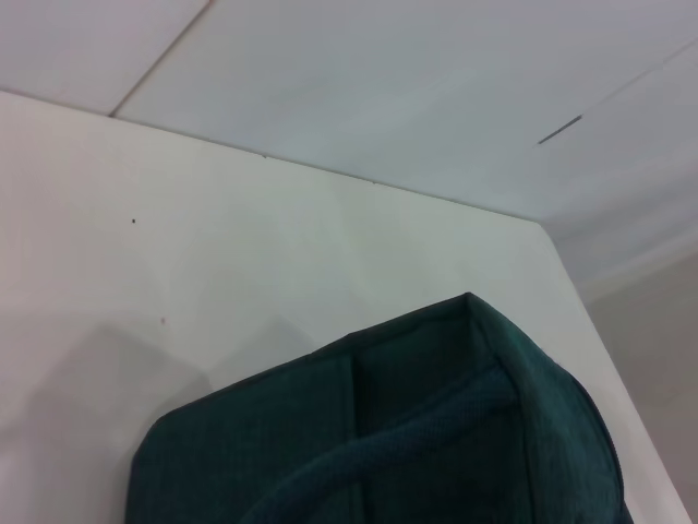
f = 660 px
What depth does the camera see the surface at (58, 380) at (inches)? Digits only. 11.2
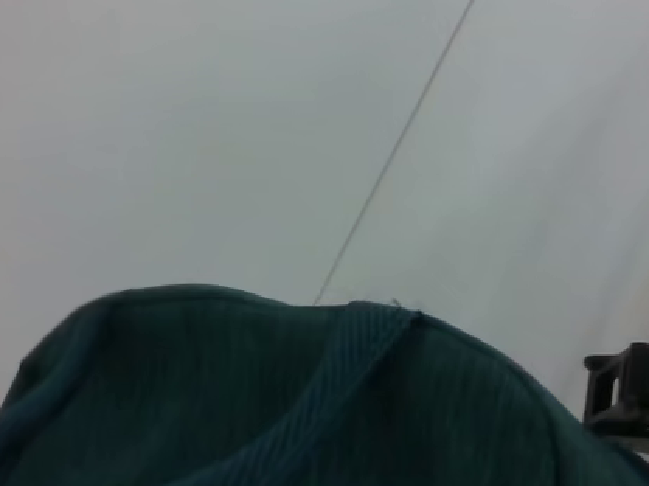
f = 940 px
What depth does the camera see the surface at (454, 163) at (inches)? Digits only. 30.4
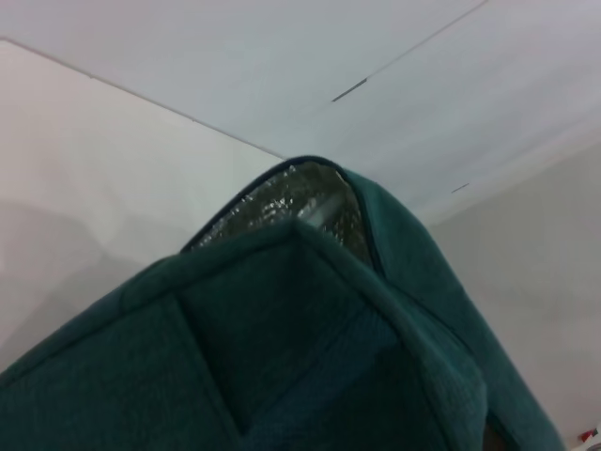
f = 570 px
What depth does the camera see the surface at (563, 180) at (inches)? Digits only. 58.4
